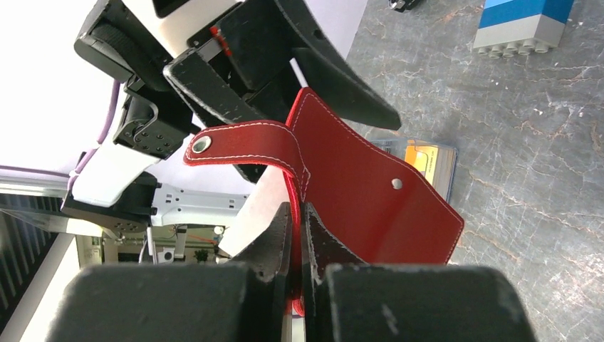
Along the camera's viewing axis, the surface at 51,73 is 63.3cm out.
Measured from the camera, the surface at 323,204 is 17.2cm away.
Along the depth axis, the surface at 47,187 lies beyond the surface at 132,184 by 26.8cm.
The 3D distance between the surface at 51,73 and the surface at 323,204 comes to 73.7cm.
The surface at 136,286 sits 3.2cm from the camera.
